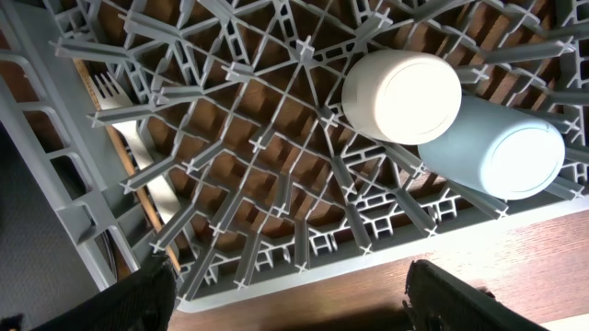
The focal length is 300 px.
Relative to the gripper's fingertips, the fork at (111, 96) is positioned 0.174 m left, 0.013 m up and 0.212 m forward.
